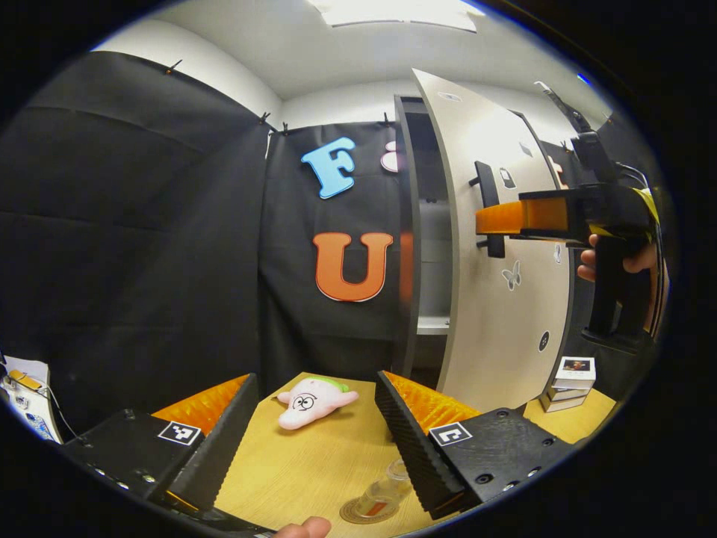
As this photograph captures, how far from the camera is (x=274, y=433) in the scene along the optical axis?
421 millimetres

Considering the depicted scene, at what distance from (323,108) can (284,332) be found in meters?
1.98

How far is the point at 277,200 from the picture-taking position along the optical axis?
39.52 inches

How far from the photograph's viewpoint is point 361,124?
1042mm

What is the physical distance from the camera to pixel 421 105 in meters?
0.47

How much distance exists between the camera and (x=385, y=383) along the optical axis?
0.436ft

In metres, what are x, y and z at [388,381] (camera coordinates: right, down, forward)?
(0.021, 0.080, 0.135)

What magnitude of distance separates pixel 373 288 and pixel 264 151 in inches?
35.68

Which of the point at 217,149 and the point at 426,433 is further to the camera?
the point at 217,149

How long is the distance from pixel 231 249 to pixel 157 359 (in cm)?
56.0

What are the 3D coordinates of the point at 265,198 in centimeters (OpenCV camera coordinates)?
(-42.1, -37.6, 100.1)

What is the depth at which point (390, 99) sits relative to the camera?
4.806 ft

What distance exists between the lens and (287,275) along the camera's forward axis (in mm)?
959

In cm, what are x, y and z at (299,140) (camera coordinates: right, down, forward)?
(-28.4, -77.7, 107.3)

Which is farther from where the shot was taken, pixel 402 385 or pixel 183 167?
pixel 183 167

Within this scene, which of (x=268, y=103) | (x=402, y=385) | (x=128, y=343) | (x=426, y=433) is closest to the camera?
(x=426, y=433)

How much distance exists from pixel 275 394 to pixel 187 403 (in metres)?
0.69

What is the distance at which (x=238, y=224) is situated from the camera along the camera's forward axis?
864mm

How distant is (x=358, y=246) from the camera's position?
928 millimetres

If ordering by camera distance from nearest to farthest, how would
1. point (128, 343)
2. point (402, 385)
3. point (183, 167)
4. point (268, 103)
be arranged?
point (402, 385) → point (128, 343) → point (183, 167) → point (268, 103)

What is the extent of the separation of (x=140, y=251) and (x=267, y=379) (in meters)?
0.83

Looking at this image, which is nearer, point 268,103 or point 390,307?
point 390,307

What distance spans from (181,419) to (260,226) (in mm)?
1029
